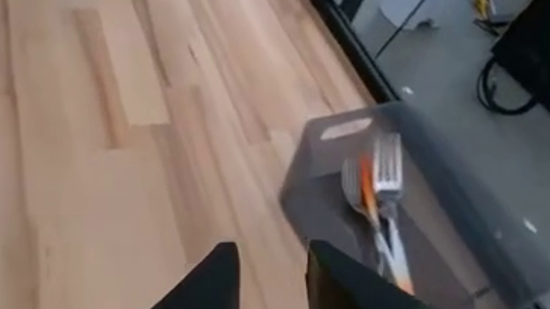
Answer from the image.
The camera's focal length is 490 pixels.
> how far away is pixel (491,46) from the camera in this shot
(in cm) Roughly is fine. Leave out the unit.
270
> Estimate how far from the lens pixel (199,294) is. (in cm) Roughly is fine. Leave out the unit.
8
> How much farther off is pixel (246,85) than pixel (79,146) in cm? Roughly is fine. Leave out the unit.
12
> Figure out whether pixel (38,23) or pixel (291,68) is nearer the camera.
pixel (38,23)
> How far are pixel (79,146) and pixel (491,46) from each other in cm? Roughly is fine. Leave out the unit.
269
